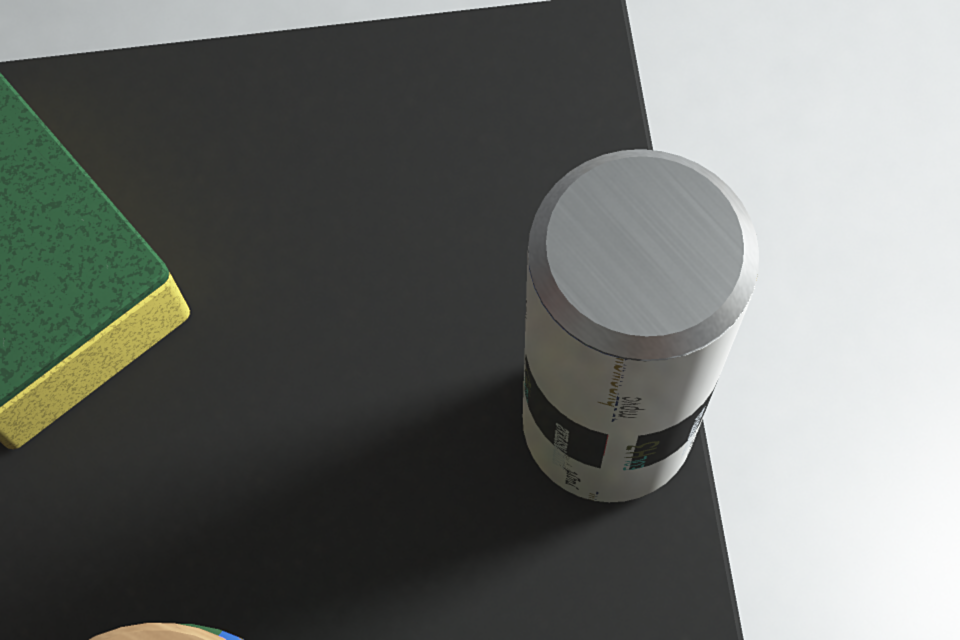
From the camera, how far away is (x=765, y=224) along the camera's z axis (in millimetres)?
1334

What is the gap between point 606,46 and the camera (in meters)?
0.509

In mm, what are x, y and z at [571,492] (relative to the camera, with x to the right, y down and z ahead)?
(28, 52, 445)

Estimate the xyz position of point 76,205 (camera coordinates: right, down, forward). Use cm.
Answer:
(-12.3, -3.5, 44.8)

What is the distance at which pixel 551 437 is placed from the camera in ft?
1.345

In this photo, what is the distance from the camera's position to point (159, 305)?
1.481 feet

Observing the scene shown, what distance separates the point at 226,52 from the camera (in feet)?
1.675

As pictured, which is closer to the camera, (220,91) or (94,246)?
(94,246)

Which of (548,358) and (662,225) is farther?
(548,358)

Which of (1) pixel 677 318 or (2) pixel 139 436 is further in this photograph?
(2) pixel 139 436

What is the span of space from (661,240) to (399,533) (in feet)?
0.507

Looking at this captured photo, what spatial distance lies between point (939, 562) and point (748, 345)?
24.2 cm

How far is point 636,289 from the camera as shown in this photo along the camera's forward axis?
330mm

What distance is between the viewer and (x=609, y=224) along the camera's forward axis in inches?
13.22

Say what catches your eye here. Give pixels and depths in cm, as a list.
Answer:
- can [630, 318]: 32.7 cm

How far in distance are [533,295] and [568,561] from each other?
0.129m

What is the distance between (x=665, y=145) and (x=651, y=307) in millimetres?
1058

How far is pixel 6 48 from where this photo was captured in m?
1.417
